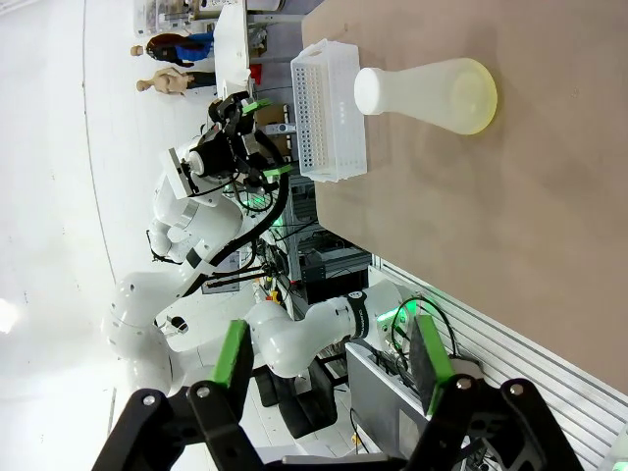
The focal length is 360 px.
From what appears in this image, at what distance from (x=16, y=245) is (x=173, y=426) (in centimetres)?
524.9

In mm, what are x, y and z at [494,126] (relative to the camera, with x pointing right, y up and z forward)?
(227, 149, 397)

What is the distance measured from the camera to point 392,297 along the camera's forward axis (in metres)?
0.902

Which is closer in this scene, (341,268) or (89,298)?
(341,268)

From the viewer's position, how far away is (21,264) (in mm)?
3623

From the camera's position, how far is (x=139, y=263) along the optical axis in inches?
166.21

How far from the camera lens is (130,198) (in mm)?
4053

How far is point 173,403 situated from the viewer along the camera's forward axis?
10.6 centimetres

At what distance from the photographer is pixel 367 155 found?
702 mm

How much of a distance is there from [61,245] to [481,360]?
4.842 m

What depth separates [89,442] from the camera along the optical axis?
2.725 metres

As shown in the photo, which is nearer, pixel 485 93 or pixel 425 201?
pixel 485 93

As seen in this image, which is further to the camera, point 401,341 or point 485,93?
point 401,341

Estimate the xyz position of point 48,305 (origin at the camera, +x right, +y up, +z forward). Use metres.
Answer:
(-3.667, -0.860, 3.872)

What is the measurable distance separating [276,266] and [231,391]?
197.2cm

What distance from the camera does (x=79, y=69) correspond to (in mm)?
3427

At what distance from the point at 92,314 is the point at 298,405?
3.457 metres

